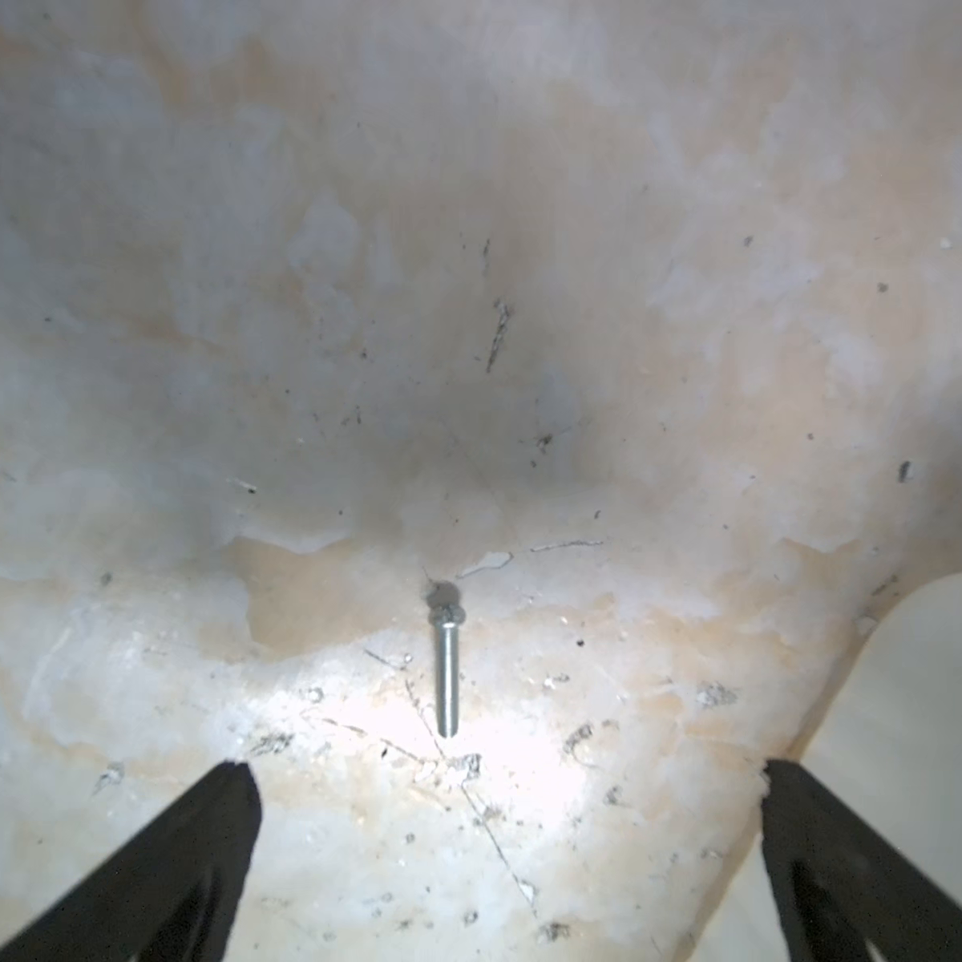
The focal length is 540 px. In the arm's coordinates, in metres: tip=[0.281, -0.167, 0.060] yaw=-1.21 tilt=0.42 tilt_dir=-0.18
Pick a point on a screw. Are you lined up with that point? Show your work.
Screw: at (449, 616)
Spot straight below the gripper: (479, 662)
Gap right in the image ≈ -0.009 m
Gap up in the image ≈ 0.014 m
Image right, in the arm's axes = (cos(yaw), sin(yaw)) = (cos(-1.21), sin(-1.21)) = (0.353, -0.936)
Image up, in the arm's axes = (-sin(yaw), cos(yaw)) = (0.936, 0.353)
Move = gap right × image right + gap up × image up = -0.009 × (0.353, -0.936) + 0.014 × (0.936, 0.353) = (0.010, 0.013) m
Target = tip + move = (0.281, -0.167) + (0.010, 0.013) = (0.291, -0.154) m
Length of the move = √(0.010² + 0.013²) = 0.016 m
Lined up (within 0.02 m)? 0.016 < 0.02, so yes
